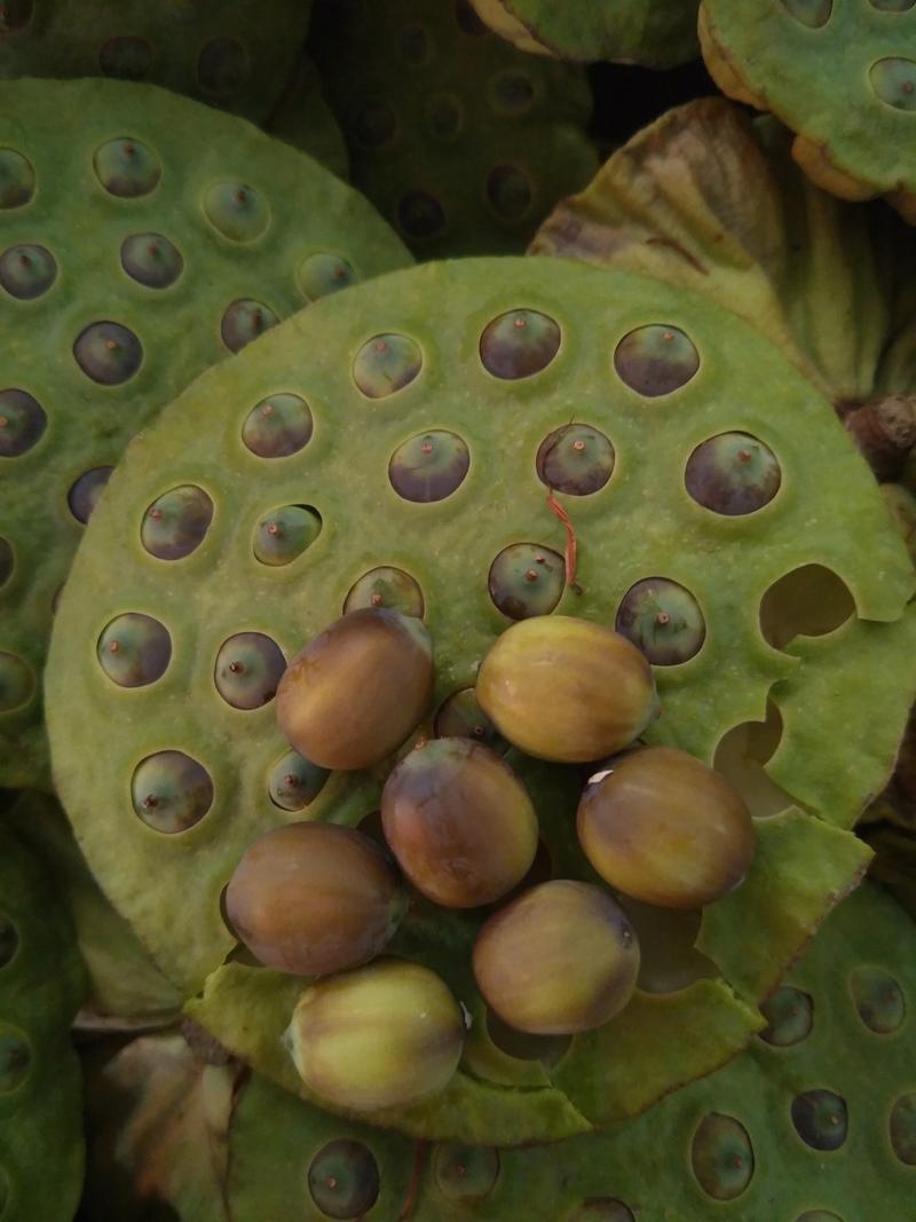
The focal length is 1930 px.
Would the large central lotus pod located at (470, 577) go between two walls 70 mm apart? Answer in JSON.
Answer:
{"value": false}
